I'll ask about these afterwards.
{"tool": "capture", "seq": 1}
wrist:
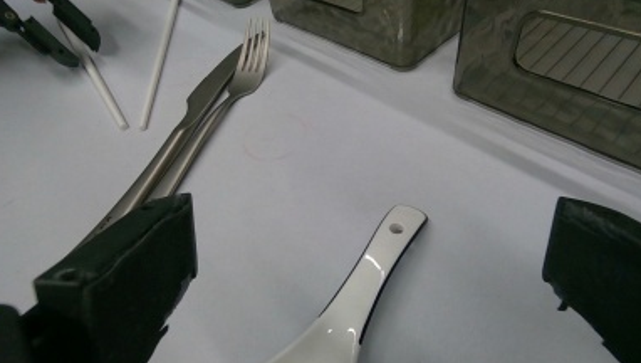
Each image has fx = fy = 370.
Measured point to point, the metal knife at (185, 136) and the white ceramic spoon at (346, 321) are 0.157 meters apart.
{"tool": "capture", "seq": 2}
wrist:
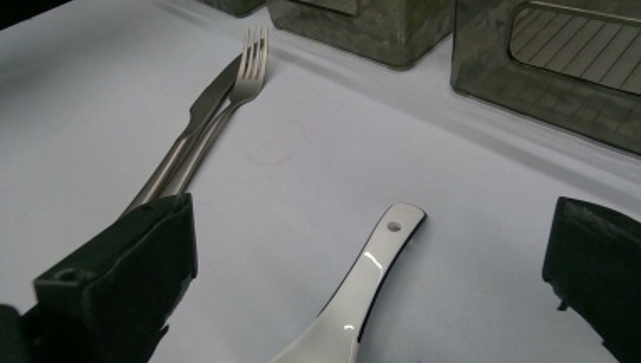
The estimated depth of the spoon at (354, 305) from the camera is 0.141 meters.
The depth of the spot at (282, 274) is 0.167 meters.
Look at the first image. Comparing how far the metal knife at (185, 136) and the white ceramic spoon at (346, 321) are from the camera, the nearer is the white ceramic spoon.
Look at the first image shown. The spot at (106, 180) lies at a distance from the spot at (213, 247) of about 0.093 meters.
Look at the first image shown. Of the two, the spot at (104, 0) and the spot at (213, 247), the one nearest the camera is the spot at (213, 247).
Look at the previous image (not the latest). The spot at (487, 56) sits 0.190 meters from the camera.
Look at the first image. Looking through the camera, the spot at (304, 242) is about 0.173 meters away.
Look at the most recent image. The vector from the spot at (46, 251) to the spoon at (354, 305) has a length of 0.180 meters.
